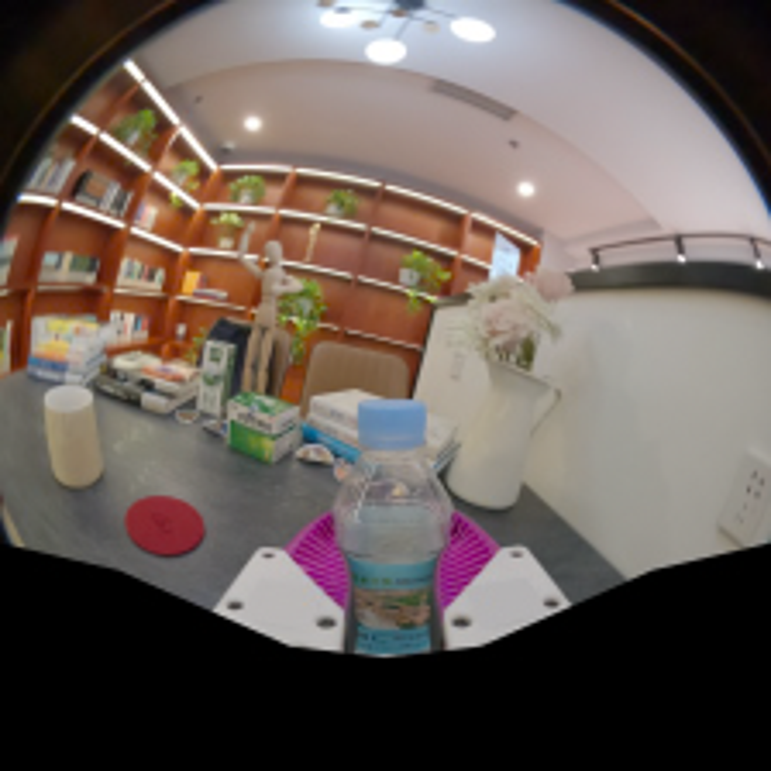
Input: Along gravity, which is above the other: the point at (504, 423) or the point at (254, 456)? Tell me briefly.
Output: The one that's higher is the point at (504, 423).
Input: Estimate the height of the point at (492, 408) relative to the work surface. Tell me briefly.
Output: The point at (492, 408) is 143mm above the work surface.
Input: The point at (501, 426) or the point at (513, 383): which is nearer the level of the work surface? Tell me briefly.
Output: Of the point at (501, 426) and the point at (513, 383), the point at (501, 426) is lower.
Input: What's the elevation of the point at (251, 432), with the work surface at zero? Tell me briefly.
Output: Relative to the work surface, the height of the point at (251, 432) is 39mm.
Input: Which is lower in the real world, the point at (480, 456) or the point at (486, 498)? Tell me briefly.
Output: The one that's lower is the point at (486, 498).
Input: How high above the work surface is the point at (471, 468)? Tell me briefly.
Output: Measured up from the work surface, the point at (471, 468) is at 52mm.
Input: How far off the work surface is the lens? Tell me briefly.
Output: The camera is 210mm above the work surface.
